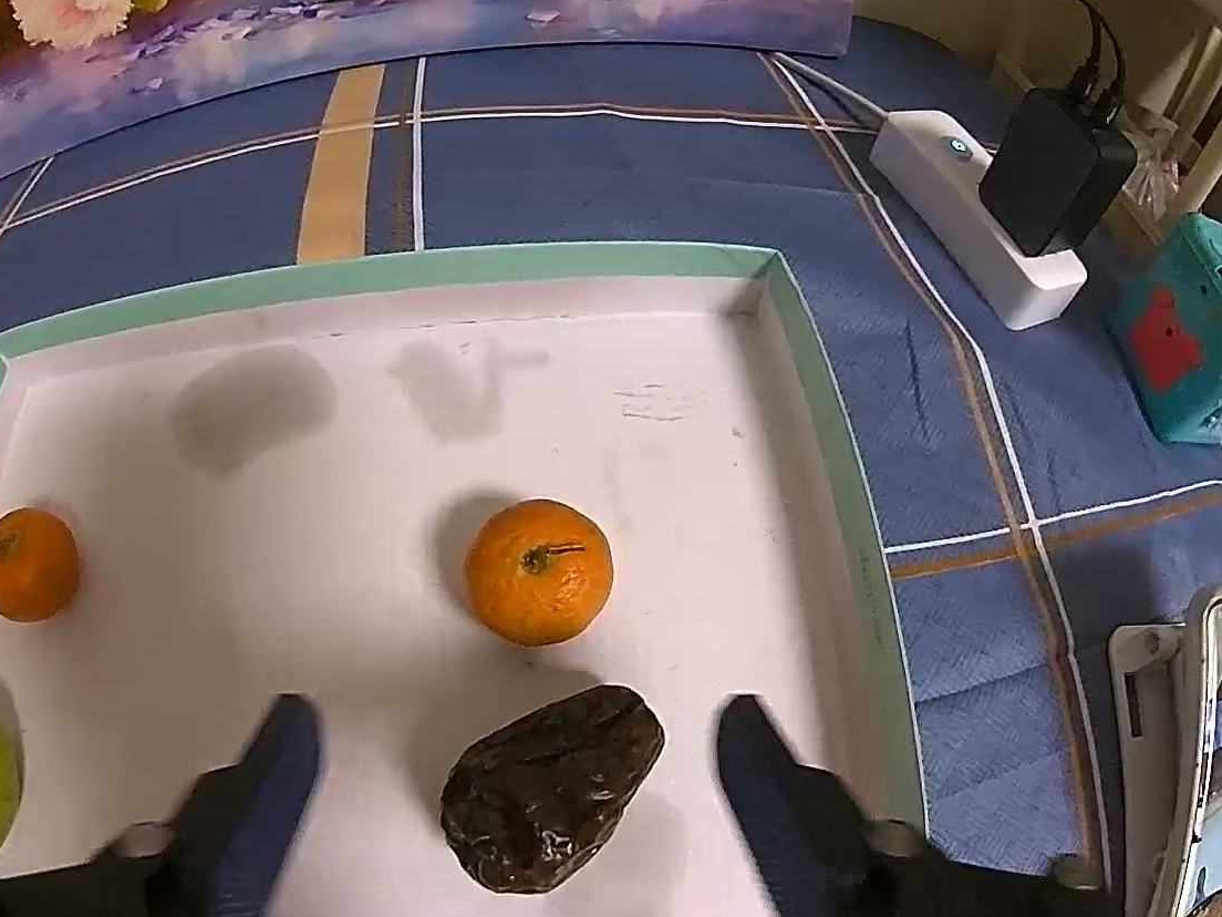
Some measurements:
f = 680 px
check: width of the orange at (x=537, y=564) < 0.015 m? no
Depth of the tray at (x=279, y=460) from the viewer? 0.201 m
